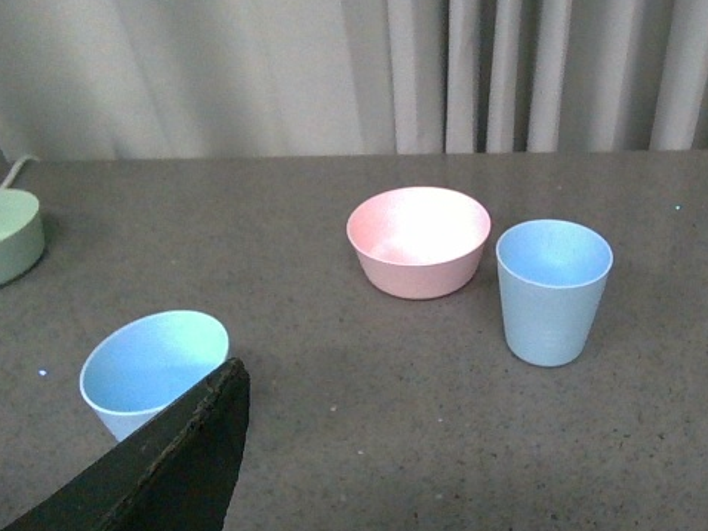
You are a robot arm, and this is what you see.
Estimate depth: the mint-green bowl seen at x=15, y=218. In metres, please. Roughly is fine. 0.57 metres
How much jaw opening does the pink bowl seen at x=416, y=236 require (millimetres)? 113 millimetres
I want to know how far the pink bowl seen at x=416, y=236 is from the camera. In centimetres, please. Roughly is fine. 55 centimetres
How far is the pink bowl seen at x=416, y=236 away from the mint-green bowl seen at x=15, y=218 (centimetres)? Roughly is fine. 39 centimetres
